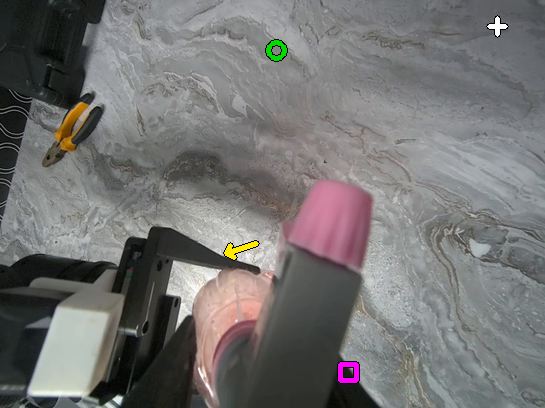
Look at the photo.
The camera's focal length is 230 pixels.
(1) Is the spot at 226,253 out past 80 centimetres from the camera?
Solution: no
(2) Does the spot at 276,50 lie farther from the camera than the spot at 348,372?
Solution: yes
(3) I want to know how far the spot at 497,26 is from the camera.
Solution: 30.2 centimetres
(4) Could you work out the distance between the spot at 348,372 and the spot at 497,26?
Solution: 42.0 centimetres
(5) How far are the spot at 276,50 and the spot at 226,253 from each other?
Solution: 30.2 centimetres
